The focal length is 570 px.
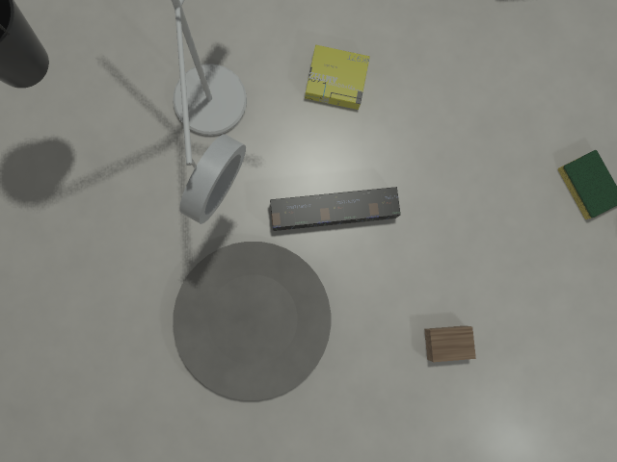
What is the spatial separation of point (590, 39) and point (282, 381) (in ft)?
2.398

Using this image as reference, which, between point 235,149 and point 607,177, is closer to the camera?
point 235,149

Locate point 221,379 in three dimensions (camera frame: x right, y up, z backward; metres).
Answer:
(-0.126, -0.214, -0.822)

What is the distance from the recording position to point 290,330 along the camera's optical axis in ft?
2.768

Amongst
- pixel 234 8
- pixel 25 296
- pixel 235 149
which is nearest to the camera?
pixel 235 149

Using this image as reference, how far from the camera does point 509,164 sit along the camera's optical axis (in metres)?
0.895

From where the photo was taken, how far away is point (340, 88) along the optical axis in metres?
0.867

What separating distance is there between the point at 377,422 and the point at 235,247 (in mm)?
330

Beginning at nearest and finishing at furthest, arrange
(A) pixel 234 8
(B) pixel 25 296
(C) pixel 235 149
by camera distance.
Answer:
1. (C) pixel 235 149
2. (B) pixel 25 296
3. (A) pixel 234 8

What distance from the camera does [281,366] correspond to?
83.2cm

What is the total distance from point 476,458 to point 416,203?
0.388 meters

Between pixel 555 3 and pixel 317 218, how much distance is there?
536mm

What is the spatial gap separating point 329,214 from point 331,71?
0.726ft

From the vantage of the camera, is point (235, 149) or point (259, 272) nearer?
point (235, 149)

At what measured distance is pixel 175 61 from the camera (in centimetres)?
88.8

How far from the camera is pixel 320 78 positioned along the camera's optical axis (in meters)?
0.868

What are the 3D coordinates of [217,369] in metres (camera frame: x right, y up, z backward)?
(-0.132, -0.200, -0.825)

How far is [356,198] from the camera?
0.839 m

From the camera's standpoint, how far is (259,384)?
2.704ft

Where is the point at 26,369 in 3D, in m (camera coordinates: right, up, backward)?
(-0.406, -0.199, -0.822)

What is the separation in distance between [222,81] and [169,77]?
85 millimetres

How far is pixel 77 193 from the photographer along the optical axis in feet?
2.808
